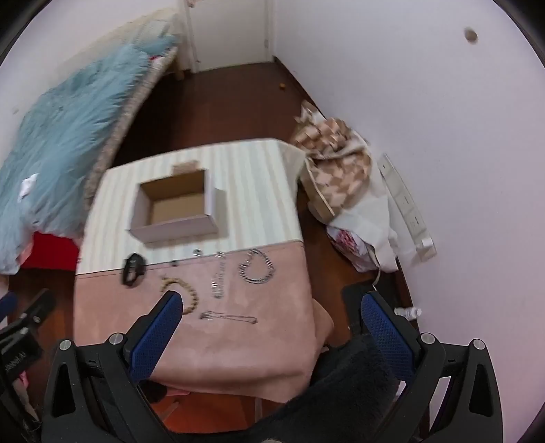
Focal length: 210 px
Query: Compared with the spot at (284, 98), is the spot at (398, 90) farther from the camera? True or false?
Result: False
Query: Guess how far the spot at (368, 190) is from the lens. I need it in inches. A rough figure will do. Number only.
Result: 32
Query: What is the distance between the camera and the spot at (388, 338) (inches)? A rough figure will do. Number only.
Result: 3
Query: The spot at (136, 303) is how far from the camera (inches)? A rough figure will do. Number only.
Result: 14
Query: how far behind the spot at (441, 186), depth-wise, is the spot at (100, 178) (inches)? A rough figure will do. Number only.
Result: 3
